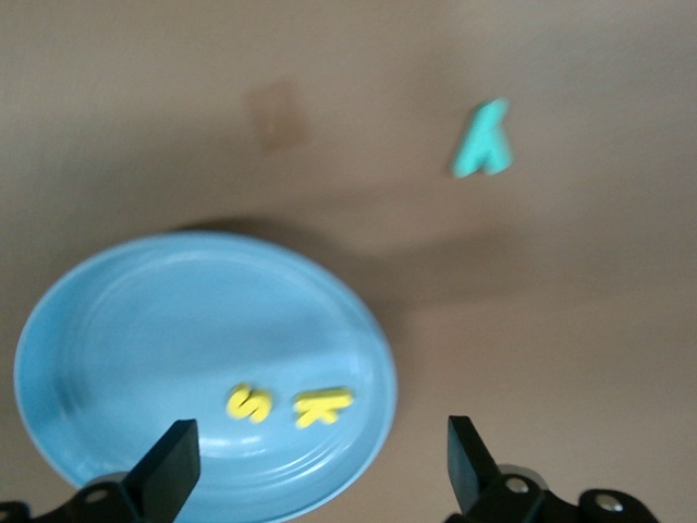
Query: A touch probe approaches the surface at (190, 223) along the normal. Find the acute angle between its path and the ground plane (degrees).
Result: 90
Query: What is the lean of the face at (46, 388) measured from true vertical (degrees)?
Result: 53
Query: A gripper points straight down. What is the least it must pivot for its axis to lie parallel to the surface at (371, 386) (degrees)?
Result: 51
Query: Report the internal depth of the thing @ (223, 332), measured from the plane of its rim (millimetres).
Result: 20
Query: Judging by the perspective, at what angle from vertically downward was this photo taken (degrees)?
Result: 22
